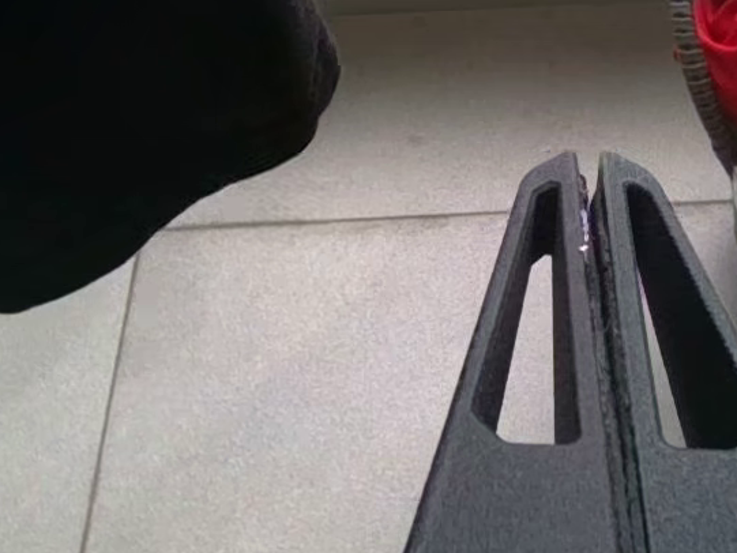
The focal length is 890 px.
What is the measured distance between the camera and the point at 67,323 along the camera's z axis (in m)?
0.85

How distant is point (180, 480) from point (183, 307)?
0.15 meters

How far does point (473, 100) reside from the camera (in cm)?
86.6

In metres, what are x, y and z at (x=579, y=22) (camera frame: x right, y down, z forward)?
(0.216, -0.261, 0.876)

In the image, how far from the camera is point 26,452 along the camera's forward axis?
81.0 centimetres

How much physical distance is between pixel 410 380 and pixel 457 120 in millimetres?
263

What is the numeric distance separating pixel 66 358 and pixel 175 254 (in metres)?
0.13

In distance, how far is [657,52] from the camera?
850 mm

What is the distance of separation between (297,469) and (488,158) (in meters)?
0.33

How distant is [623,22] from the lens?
0.87 meters

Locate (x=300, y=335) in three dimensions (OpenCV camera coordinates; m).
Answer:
(-0.057, 0.051, 0.803)

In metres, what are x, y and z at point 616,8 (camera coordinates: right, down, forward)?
(0.253, -0.275, 0.870)

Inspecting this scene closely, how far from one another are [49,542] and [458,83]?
0.54m

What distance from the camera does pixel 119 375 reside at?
82.3 centimetres

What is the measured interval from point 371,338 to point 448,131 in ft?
0.72

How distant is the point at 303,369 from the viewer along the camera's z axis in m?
0.79

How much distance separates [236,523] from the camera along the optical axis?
74.9cm

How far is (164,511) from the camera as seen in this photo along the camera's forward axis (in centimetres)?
76.5
